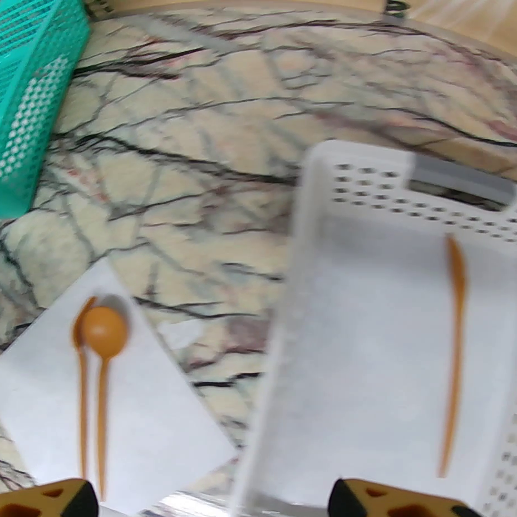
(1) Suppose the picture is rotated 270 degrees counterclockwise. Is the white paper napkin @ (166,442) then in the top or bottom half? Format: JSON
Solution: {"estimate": "top"}
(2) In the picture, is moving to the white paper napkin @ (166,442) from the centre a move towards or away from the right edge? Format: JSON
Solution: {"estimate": "away from"}
